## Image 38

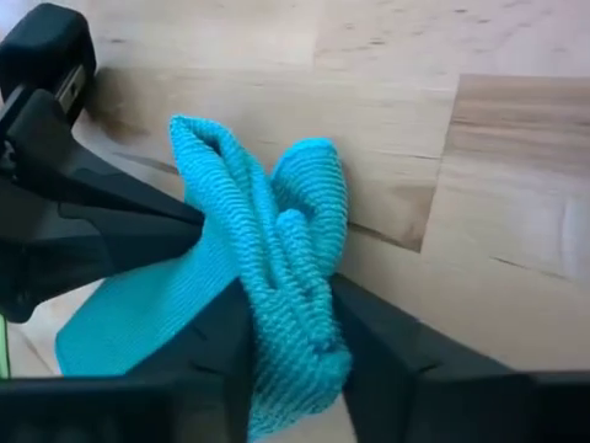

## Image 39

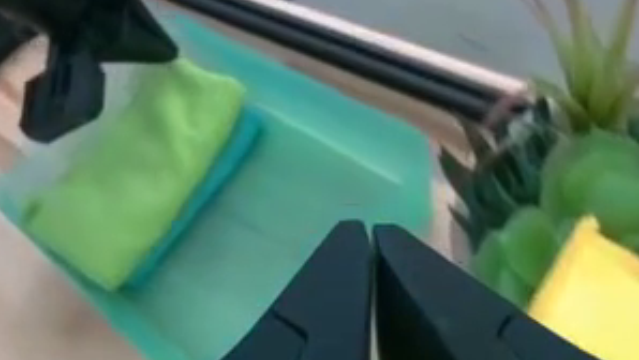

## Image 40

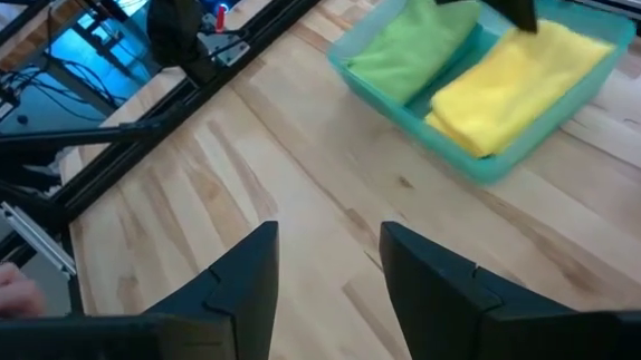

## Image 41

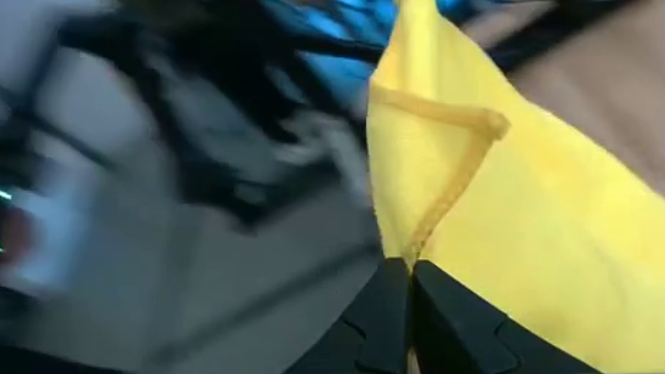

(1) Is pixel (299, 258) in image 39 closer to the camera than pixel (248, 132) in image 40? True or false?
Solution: true
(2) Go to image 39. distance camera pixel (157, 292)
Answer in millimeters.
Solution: 468 millimeters
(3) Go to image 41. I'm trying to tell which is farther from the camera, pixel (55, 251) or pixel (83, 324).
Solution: pixel (55, 251)
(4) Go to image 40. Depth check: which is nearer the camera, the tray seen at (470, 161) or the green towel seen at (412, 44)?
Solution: the tray
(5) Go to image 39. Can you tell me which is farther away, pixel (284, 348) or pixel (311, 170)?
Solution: pixel (311, 170)
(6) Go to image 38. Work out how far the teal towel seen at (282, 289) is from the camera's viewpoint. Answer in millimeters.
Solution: 95 millimeters
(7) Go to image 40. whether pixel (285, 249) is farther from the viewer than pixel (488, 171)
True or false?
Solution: true
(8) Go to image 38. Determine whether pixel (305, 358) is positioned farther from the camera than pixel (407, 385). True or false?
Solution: true
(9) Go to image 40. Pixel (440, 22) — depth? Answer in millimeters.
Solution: 430 millimeters
